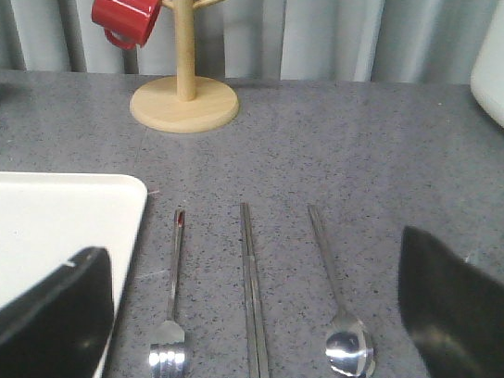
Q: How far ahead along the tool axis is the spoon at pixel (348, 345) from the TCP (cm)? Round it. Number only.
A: 17
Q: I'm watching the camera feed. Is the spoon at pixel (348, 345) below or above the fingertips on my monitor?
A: below
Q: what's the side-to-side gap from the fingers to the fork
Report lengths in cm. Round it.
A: 6 left
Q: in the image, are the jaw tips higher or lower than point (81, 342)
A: higher
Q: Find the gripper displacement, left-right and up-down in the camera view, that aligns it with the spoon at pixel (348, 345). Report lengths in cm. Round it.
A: 7 right; 19 down
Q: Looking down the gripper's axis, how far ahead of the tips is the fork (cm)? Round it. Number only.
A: 16
